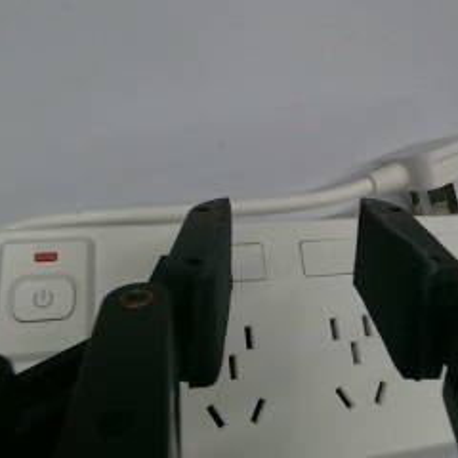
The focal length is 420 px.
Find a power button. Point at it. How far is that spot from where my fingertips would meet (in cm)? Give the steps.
Where the fingertips would meet: at (304, 236), depth ≈ 11.2 cm
Power button: at (42, 296), depth ≈ 13.1 cm
Forward = object depth - fingertip depth = 13.1 - 11.2 = 1.9 cm
Right of the fingertips ≈ -8.1 cm
Down from the fingertips ≈ 1.9 cm
Straight-line distance = √(forward² + right² + down²) = √(1.9² + (-8.1)² + 1.9²) = 8.5 cm
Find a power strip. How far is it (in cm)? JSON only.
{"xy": [310, 395], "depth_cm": 14.1}
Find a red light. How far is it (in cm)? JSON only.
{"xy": [48, 256], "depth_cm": 13.6}
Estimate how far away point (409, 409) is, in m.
0.15
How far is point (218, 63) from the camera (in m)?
0.21
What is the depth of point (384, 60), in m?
0.24
